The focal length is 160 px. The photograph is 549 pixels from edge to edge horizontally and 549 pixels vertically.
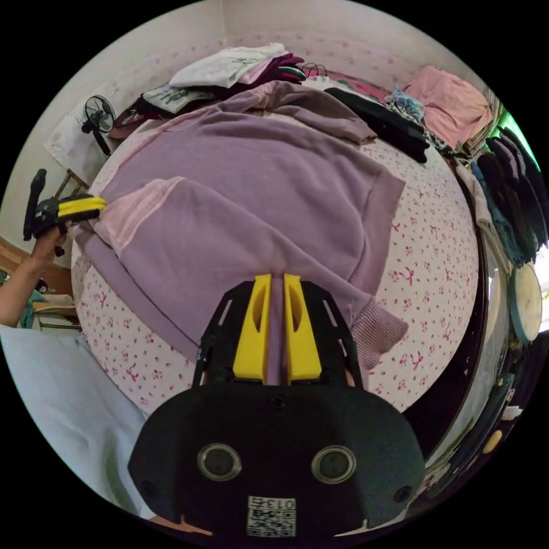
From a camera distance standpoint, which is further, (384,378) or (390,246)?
(390,246)

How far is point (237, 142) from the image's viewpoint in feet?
0.742

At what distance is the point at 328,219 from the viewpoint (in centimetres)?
18.2

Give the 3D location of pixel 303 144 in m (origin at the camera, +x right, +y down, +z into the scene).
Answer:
(0.049, -0.233, 0.219)

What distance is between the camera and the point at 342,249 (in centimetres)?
17.3

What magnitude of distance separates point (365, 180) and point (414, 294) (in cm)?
19.5

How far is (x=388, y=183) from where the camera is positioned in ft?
0.635

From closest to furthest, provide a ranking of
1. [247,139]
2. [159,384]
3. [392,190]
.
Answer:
1. [159,384]
2. [392,190]
3. [247,139]

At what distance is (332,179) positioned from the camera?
20.1 centimetres

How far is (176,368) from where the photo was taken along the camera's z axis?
0.168 metres

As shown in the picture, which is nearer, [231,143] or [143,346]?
[143,346]

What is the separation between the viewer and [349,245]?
0.172 meters

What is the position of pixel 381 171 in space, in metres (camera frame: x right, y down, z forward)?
(0.177, -0.179, 0.198)

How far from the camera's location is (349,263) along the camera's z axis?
0.167 m

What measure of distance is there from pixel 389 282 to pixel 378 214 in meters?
0.097

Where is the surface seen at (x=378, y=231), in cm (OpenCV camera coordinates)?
(13.8, -6.2, 18.3)

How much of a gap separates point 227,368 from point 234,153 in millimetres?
300

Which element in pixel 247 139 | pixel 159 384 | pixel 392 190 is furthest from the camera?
pixel 247 139

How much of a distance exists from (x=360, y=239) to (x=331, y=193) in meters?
0.074

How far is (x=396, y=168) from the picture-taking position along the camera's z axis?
9.67 inches

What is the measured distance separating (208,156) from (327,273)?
277 millimetres

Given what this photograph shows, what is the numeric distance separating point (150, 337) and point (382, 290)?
0.329 m

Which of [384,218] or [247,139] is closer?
[384,218]
